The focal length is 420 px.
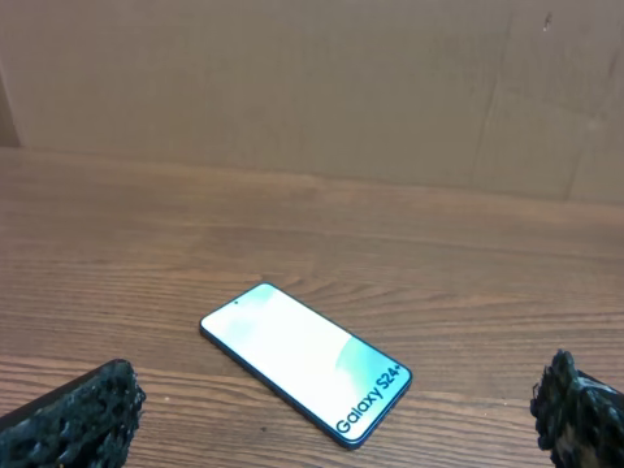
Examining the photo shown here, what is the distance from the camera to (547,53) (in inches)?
20.16

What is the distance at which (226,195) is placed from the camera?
55.8cm

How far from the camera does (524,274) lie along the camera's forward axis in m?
0.42

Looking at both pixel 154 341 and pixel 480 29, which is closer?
pixel 154 341

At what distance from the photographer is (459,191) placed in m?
0.60

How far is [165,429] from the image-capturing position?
26.7cm

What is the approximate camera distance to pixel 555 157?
1.878 ft

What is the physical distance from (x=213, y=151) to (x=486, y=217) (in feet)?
1.30

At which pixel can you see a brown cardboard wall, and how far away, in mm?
[359, 91], 565 mm

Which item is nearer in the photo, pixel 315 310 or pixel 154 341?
pixel 154 341

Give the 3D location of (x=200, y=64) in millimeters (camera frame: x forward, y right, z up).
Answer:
(577, -147, 227)

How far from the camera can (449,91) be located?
0.55 m

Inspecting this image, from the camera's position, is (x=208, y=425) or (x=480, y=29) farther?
(x=480, y=29)

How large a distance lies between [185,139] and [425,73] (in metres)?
0.35

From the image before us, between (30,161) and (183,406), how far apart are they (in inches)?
20.29

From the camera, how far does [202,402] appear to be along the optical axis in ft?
0.94

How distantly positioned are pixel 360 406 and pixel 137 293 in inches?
8.73

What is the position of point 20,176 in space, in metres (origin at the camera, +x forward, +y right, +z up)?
(0.584, -0.382, 0.076)
